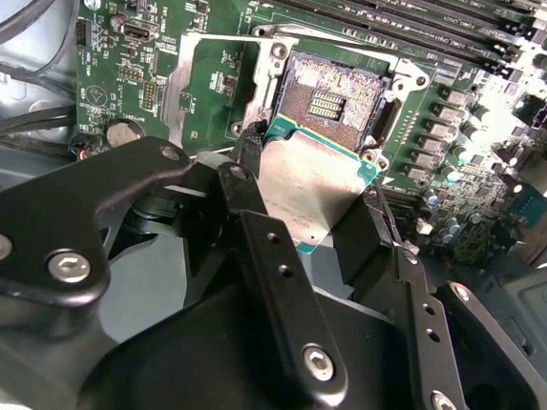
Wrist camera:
Input: The spot at pixel (320, 219) further away than the spot at pixel (456, 371)? Write 1 for yes and 0 for no.
Output: 1
Input: Need the farther of the spot at pixel (291, 216) and the spot at pixel (500, 121) from the camera. Reply in plain English.
Output: The spot at pixel (500, 121) is further.
Input: how far away is the spot at pixel (263, 348) from the camera in this shot
Report lengths in mm. Reply in plain English.
Output: Estimated at 69 mm.
Input: What distance separates the spot at pixel (284, 317) from the camera, in mm? Reply in plain English.
Output: Close to 70 mm.
